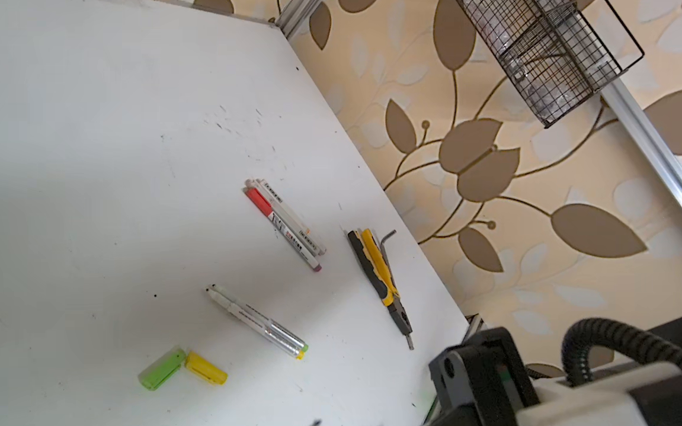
The loose green cap at (162, 367) — depth? Reply in plain English.

The camera sees the loose green cap at (162, 367) at a depth of 34.3 cm.

Checking: how far is the yellow cap at (205, 367) from my camera right now? Reply in plain English.

Looking through the camera, the yellow cap at (205, 367) is about 36.7 cm away.

the depth at the red cap at (259, 199)? Reply in plain English.

The distance from the camera to the red cap at (259, 199) is 53.5 cm.

